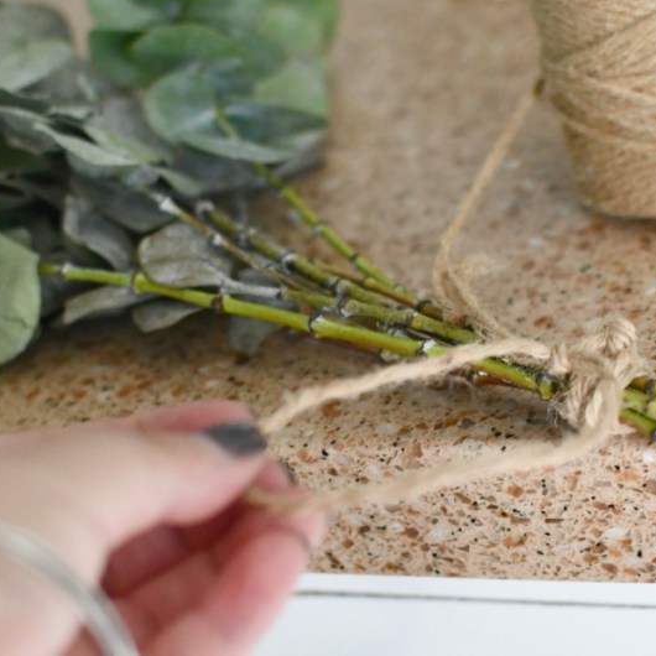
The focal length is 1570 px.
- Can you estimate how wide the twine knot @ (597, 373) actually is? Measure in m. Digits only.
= 0.022
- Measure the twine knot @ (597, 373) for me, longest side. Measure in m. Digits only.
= 0.031
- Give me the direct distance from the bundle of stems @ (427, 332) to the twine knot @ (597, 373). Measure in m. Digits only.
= 0.066
